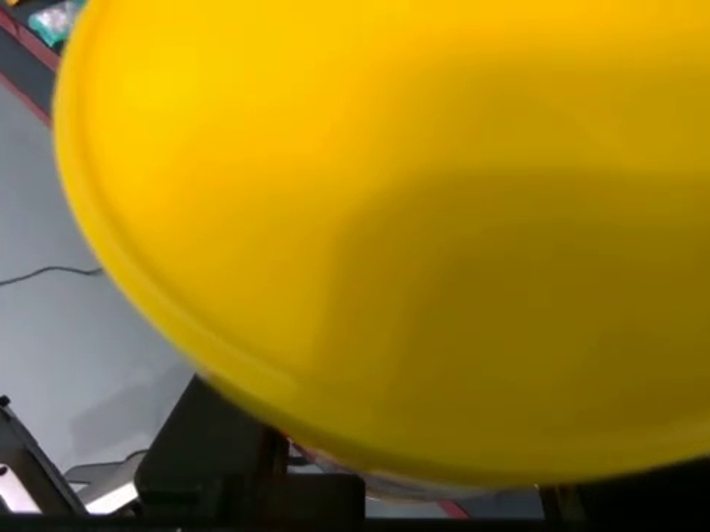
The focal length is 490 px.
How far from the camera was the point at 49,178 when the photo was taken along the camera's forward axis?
1.590 meters

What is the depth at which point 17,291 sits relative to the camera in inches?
56.17

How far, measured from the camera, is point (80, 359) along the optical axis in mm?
1334

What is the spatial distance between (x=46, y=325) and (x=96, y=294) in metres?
0.153

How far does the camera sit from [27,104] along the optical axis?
170.0 centimetres

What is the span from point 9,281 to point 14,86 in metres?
0.731

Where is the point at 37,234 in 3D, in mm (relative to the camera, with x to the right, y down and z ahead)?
(-967, -96, 1501)

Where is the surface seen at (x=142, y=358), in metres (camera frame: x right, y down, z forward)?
(-0.574, 0.252, 1.330)

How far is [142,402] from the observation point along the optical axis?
1.281m

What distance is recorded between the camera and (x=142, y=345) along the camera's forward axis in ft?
4.404

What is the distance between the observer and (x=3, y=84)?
178.0cm

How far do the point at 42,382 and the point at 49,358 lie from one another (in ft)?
0.211

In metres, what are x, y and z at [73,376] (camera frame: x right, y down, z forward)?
(-0.753, 0.296, 1.315)

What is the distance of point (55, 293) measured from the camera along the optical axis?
142.0 centimetres

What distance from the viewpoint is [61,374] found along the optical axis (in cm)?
131.8
